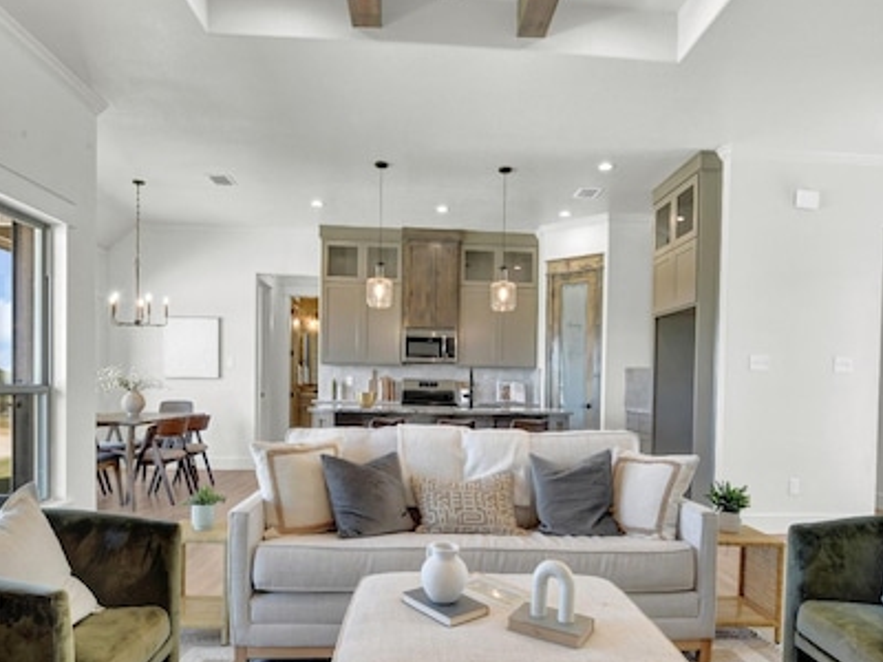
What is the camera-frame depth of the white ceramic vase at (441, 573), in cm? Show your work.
Edge pixels: (444, 541), (444, 604)
Real size across the view ≈ 17.5 cm
Size in the image = 604 - 541 = 63 px
Focal length ≈ 610 px
Depth = focal length · real size / size in the image = 610 · 17.5 / 63 = 169.4 cm
